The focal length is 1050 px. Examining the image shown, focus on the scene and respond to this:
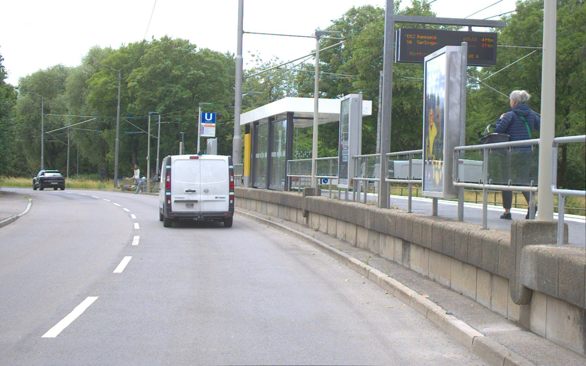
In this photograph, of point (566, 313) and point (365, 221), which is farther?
point (365, 221)

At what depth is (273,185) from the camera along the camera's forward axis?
35.1m

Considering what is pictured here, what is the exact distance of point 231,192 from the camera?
2700 centimetres

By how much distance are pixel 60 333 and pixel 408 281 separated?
5.34 m

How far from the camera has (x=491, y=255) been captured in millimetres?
10170

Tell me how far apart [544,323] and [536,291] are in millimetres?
295

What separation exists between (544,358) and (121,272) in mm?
8947

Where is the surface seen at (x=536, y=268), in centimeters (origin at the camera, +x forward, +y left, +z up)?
(868, -203, -73)

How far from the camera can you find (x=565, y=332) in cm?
818

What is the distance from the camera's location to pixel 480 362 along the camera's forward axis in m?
8.66

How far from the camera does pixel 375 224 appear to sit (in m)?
17.5

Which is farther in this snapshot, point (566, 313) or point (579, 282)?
point (566, 313)

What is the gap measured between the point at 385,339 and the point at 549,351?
1846mm

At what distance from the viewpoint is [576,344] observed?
7.88 m

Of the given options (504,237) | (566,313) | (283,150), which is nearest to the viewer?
(566,313)

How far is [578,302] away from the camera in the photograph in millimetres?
7542

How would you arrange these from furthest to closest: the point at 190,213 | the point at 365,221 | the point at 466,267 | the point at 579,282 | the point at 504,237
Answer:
the point at 190,213 → the point at 365,221 → the point at 466,267 → the point at 504,237 → the point at 579,282

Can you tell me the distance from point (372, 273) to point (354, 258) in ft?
6.19

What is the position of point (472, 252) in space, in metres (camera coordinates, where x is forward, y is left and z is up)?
(10.96, -1.90, -0.77)

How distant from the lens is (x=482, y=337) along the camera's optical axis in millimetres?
9030

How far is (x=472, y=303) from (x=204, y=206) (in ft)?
53.5

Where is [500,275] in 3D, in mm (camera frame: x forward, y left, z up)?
(9840, -1976, -898)
